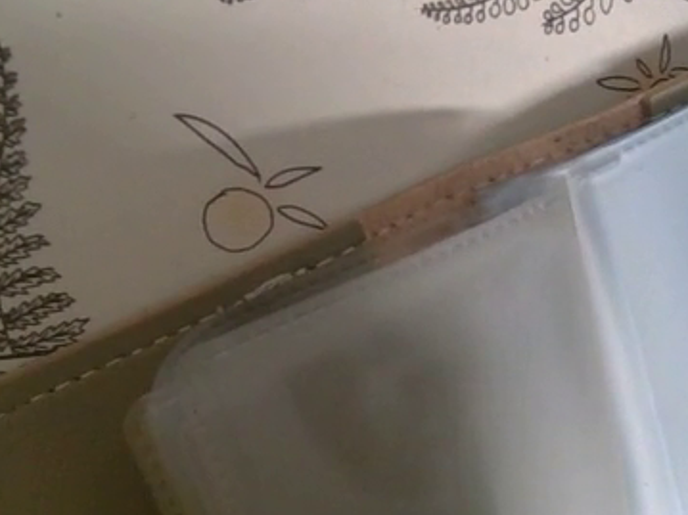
<question>How far off is the card holder located at (516, 372) from whoever took this picture in mm? Digits only.</question>
<answer>99</answer>
<question>the depth at point (106, 188) in mm? Digits only.</question>
<answer>86</answer>
<question>What is the true 3D distance from the card holder located at (516, 372) to point (315, 305) in mm? Digits only.</question>
<answer>30</answer>
<question>Kindly provide the distance between point (106, 188) and point (470, 286). I need it in mm. Digits only.</question>
<answer>45</answer>
<question>Range to point (637, 117) in mm? Digits only.</question>
<answer>110</answer>
<question>I want to know how far point (315, 305) is from the camera. I need it in mm. Digits only.</question>
<answer>88</answer>
<question>What's the depth of point (470, 286) in this frame in mm? Digits only.</question>
<answer>95</answer>
<question>Can you tell how far point (619, 8) is from the camera in mm? Digits only.</question>
<answer>108</answer>
